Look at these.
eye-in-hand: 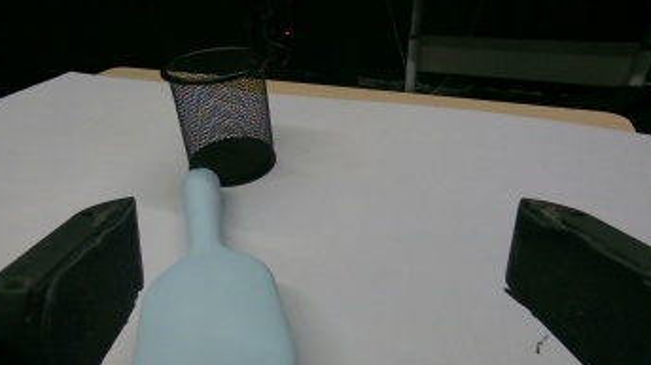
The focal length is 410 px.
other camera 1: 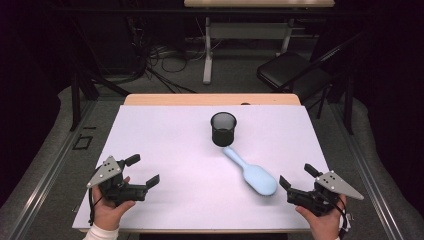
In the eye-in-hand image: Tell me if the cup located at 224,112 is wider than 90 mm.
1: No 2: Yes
1

